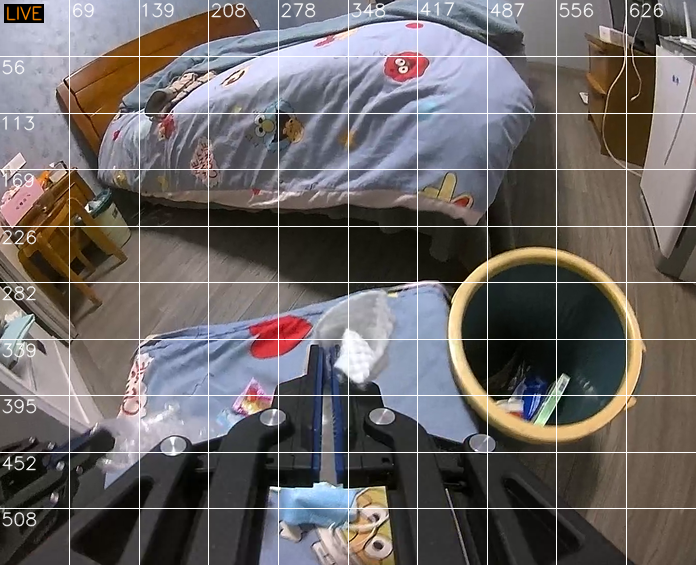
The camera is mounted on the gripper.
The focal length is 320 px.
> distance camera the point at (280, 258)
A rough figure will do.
91 cm
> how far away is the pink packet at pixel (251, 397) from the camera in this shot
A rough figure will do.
36 cm
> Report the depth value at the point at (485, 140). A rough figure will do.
34 cm
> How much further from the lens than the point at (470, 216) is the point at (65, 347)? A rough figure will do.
50 cm
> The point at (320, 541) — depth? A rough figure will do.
24 cm
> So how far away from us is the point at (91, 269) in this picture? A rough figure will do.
125 cm
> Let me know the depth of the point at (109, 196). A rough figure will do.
120 cm
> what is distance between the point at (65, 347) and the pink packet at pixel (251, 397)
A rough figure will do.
115 cm
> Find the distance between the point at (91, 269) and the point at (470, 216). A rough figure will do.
173 cm
